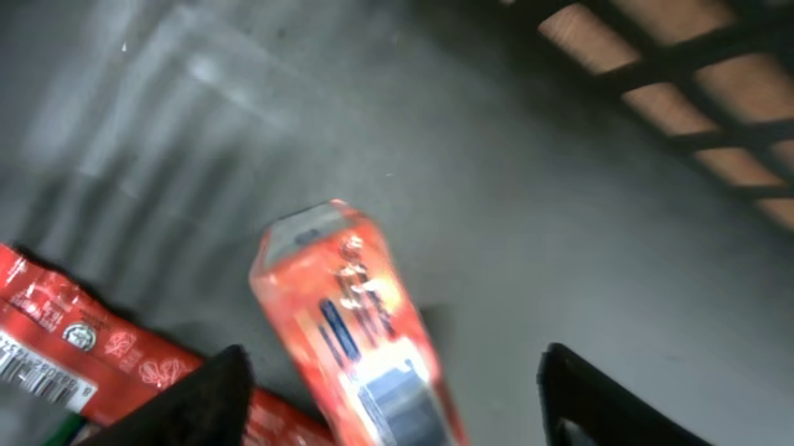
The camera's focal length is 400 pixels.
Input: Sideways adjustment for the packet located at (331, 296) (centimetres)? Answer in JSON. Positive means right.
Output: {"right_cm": -1.2}
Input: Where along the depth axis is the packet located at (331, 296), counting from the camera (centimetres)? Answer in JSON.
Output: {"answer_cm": 7.8}
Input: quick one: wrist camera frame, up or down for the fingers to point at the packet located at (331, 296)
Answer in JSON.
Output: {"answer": "up"}
